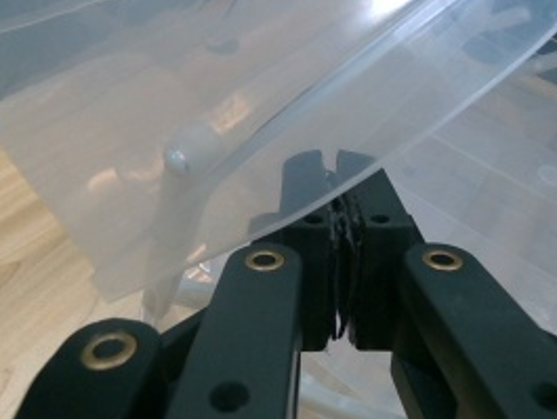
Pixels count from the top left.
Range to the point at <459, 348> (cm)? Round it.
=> About 6 centimetres from the camera.
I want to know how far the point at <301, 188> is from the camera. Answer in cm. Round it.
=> Maybe 10 centimetres.
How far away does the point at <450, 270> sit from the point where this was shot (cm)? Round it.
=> It's 7 centimetres away.
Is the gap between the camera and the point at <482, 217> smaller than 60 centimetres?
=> yes
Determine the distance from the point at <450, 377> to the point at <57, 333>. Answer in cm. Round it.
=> They're about 29 centimetres apart.
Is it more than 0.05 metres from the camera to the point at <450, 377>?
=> yes
